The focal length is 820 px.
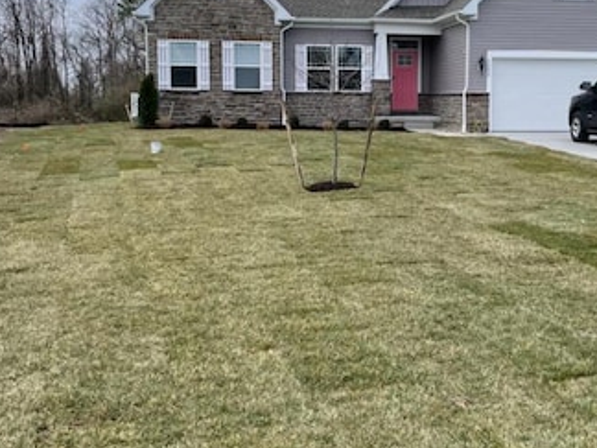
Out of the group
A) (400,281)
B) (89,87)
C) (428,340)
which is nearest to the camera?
(428,340)

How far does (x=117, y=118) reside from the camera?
2805 cm

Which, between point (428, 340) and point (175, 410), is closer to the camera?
point (175, 410)

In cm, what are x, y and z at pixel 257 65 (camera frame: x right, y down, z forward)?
(-114, -447, 2330)

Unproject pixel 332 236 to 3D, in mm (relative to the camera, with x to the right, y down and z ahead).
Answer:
(336, 122, 7927)

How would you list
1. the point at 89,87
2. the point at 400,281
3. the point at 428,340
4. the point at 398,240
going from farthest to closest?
the point at 89,87, the point at 398,240, the point at 400,281, the point at 428,340

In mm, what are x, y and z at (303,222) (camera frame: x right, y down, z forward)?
(59, -22, 8710)

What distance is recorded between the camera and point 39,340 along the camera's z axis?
511 cm

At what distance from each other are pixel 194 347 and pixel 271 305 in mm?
948

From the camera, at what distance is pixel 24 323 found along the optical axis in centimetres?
548

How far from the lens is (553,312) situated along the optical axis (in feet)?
17.6

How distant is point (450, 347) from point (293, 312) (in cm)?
121

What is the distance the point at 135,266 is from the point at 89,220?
2389mm

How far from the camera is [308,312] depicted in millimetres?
5510

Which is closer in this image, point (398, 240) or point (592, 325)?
point (592, 325)

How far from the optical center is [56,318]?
557 cm

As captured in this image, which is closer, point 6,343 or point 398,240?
point 6,343

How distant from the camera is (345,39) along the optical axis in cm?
2401

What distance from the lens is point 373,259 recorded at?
698 centimetres

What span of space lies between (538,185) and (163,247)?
6.04 m

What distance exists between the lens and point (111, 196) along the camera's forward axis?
35.2ft

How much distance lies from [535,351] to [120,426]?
2.28m

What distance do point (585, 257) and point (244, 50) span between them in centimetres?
1745
